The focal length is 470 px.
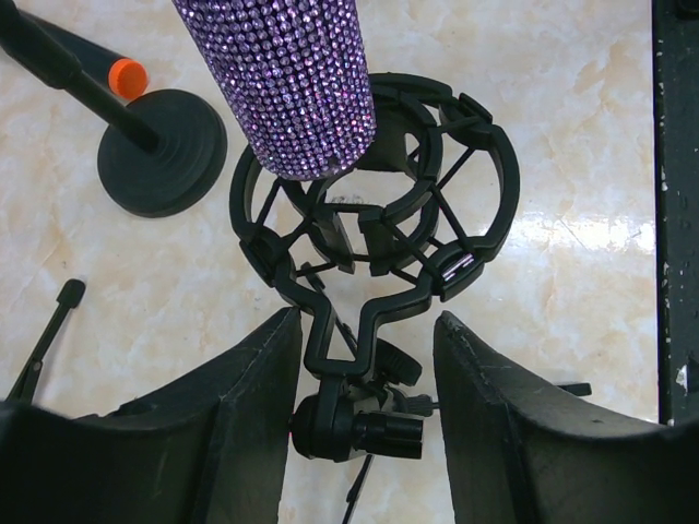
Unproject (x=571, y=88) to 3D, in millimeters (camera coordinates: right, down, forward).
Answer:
(160, -125, 333)

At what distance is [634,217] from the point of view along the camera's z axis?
0.302 meters

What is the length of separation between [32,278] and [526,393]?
42.7 cm

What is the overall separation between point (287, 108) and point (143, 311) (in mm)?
300

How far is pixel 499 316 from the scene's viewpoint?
305 millimetres

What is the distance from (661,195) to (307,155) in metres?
0.282

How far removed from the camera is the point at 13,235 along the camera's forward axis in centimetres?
40.9

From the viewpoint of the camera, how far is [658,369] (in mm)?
277

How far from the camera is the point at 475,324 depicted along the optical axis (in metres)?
0.308

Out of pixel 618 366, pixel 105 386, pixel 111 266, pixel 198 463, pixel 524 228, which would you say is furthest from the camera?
pixel 111 266

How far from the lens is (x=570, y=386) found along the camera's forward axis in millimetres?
283

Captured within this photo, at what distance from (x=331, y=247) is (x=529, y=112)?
0.239 metres

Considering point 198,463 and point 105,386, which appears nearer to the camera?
point 198,463

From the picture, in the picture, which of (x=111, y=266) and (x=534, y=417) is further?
(x=111, y=266)

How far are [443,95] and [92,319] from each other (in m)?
0.328

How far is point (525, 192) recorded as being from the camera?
322 mm

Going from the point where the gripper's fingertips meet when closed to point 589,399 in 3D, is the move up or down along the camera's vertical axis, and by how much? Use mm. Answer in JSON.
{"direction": "down", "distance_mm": 64}

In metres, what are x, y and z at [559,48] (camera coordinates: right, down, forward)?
(0.156, -0.158, 0.343)

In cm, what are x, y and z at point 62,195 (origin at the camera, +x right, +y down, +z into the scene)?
(-24.5, -5.6, 40.8)

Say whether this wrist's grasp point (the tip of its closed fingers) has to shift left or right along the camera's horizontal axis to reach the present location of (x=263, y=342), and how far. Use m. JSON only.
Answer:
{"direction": "left", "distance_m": 0.025}

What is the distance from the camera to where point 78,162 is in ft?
1.357

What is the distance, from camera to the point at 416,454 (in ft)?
0.392

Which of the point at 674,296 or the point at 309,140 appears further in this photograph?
the point at 674,296

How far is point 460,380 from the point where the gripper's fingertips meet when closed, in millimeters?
50

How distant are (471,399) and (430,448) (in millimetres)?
223

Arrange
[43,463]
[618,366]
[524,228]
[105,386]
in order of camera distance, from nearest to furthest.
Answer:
[43,463], [618,366], [524,228], [105,386]

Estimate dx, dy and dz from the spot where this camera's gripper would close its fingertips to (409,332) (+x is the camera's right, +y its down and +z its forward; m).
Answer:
(0.035, 0.028, 0.166)
